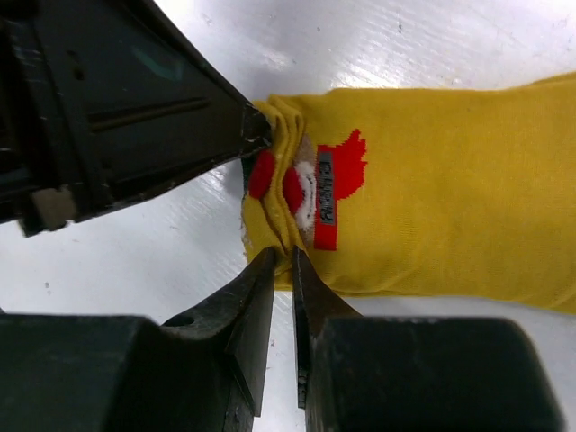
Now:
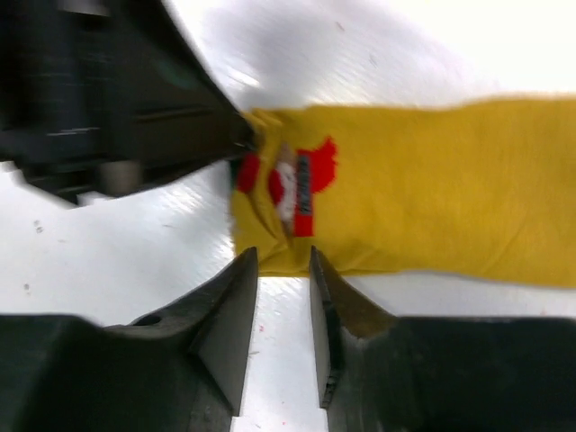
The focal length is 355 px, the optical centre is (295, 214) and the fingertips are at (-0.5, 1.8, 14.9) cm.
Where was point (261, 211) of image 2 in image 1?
[274, 220]
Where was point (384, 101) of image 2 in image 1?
[418, 79]
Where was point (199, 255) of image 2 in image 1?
[208, 260]
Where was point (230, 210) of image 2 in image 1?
[241, 215]
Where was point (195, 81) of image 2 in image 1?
[189, 69]
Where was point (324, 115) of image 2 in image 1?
[350, 102]
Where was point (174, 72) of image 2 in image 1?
[160, 60]
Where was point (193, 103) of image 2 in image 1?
[191, 96]
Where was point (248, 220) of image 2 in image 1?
[260, 230]
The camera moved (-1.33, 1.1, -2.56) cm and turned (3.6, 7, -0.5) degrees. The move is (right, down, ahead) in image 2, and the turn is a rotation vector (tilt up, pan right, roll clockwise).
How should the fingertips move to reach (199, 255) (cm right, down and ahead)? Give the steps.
Match in image 1: (208, 260)
Lens distortion: small
Without the rotation = (208, 260) rotated by (-3.6, -7, 0.5) degrees = (159, 284)
Parallax in x = 159 - 199 = -40 px
Pixels from centre = 159 - 295 = -136 px
Depth = (focal length · move right - pixels from centre · move ahead) / parallax = (355 · (-1.33) - (-136) · (-2.56)) / (-40) = (-472.15 - 348.16) / (-40) = -820.31 / (-40) = 20.5 cm
Right of the camera = (x - centre x) · depth / focal length = (199 - 295) · 20.5 / 355 = -5.5 cm
Down from the camera = (y - centre y) · depth / focal length = (255 - 214) · 20.5 / 355 = 2.4 cm
From the fingertips = (right, down, depth) - fingertips = (-5.5, 2.4, 20.5) - (-0.5, 1.8, 14.9) = (-5.0, 0.6, 5.6) cm
Would closing now pinch that exact spot? no
